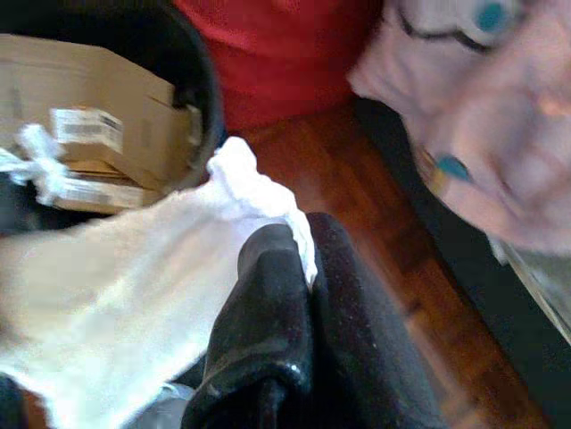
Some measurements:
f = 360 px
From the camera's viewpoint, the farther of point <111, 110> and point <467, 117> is point <111, 110>.
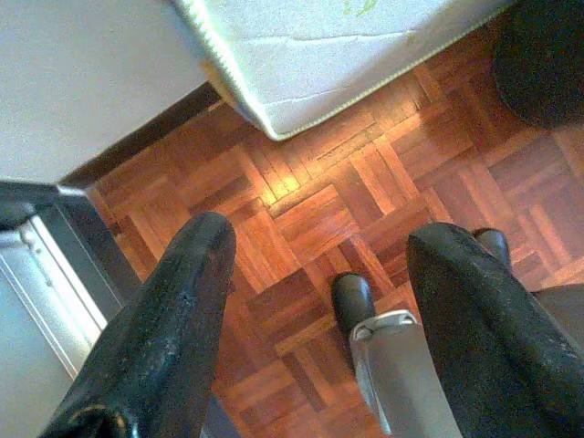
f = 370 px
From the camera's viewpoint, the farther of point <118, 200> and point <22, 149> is point <118, 200>.
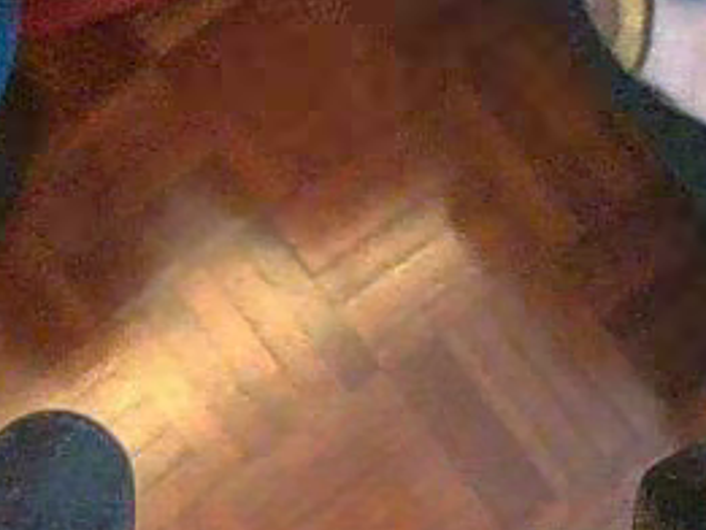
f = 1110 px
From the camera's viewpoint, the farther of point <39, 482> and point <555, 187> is point <555, 187>.
